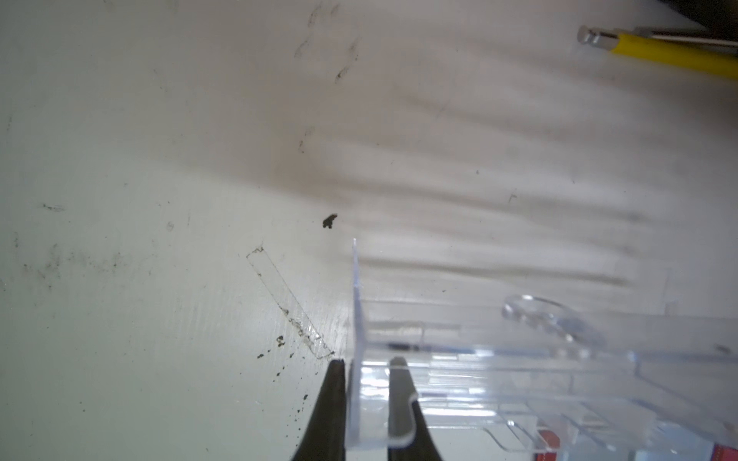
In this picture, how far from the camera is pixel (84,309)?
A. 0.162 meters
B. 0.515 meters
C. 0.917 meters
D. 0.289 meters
A
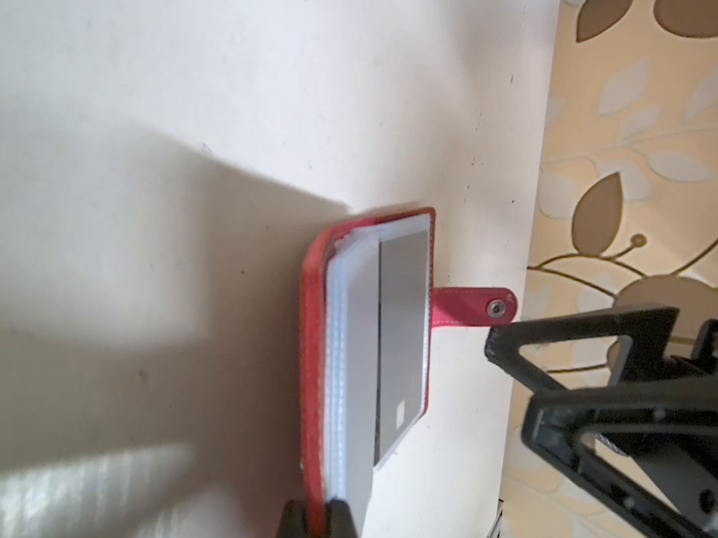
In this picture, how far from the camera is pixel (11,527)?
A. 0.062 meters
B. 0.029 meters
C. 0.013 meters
A
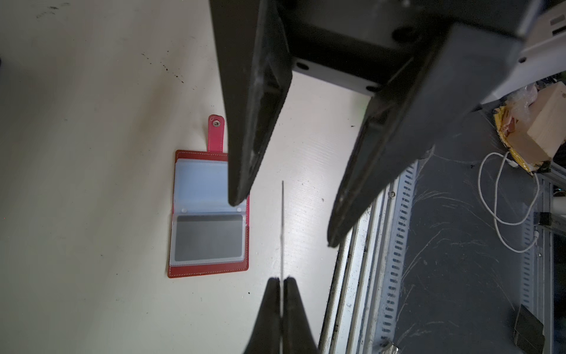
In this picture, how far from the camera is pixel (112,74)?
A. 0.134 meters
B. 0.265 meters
B
